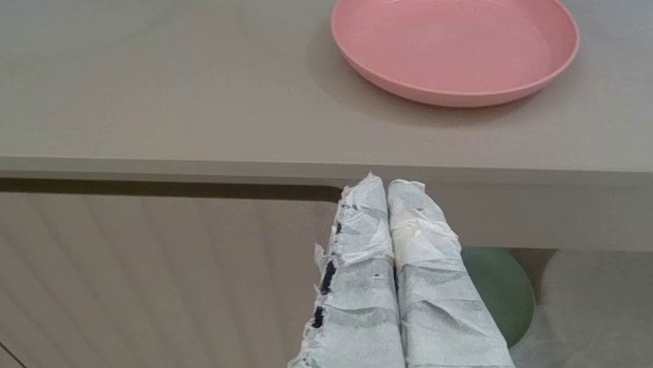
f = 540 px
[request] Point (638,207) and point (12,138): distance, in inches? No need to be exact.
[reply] 18
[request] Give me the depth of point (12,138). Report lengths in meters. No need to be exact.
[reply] 0.40
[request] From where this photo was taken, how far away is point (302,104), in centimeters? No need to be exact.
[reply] 41
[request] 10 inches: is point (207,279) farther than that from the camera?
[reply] Yes.
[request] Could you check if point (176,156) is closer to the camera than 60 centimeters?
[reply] Yes.
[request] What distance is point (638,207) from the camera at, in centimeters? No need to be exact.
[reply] 38
